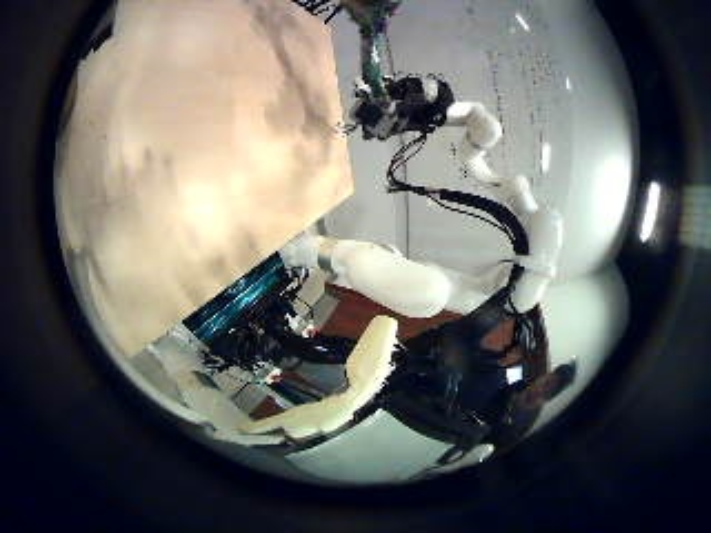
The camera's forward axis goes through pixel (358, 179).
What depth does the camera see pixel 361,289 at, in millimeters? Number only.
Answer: 282
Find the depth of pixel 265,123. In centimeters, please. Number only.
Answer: 35.8
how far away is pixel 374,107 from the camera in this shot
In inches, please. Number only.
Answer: 13.3
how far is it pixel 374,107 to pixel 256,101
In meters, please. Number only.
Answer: 0.269
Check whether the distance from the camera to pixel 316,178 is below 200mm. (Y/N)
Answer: N
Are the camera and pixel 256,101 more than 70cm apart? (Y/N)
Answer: N
